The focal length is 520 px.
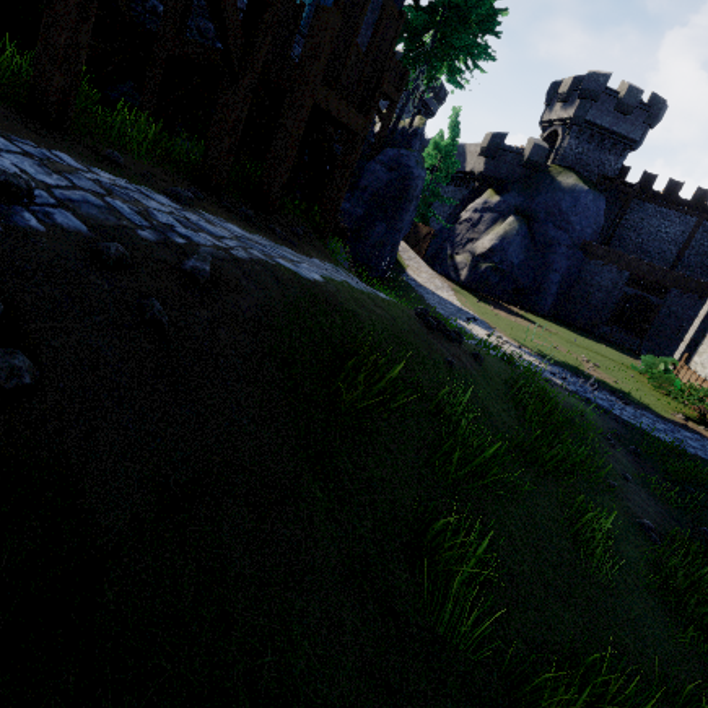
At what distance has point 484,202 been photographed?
4117cm

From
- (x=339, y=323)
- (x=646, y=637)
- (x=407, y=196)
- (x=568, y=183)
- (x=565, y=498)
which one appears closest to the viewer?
(x=339, y=323)

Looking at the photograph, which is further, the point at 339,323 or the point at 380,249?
the point at 380,249

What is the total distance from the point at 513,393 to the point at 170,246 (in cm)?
767

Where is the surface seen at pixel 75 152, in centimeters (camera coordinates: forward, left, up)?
(418, 242, 176)

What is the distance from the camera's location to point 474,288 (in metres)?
38.4

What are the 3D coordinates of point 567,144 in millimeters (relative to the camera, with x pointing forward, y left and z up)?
(41637, -16222, 16355)

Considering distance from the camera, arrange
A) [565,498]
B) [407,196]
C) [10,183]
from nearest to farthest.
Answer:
[10,183]
[565,498]
[407,196]

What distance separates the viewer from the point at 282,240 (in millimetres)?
7864

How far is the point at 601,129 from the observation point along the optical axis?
1621 inches

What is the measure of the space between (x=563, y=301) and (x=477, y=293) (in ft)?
25.8

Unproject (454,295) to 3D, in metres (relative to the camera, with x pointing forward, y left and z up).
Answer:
(31.10, -5.72, 3.52)

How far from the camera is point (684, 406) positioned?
23.1m

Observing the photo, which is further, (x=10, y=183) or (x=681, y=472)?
(x=681, y=472)

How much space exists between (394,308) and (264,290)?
11.2 feet

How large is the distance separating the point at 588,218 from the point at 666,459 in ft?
96.8

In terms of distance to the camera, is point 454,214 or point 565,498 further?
point 454,214

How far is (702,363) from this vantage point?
29488 millimetres

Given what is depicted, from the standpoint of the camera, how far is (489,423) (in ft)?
22.7

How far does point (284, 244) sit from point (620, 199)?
4119 centimetres

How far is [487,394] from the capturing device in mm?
7856

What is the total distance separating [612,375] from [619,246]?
2392cm

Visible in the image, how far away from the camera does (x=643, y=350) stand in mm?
37926
